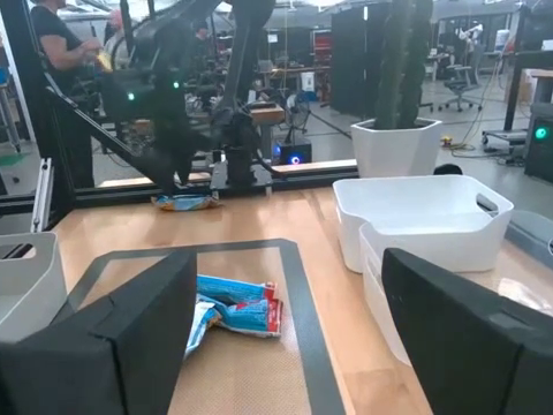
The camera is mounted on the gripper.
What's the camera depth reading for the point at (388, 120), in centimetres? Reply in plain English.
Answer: Depth: 62.9 cm.
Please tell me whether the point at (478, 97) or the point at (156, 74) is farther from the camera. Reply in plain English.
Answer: I think the point at (478, 97).
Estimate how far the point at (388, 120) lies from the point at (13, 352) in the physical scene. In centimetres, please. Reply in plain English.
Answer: Around 65.1 cm.
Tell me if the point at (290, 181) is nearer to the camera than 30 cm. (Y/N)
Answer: N
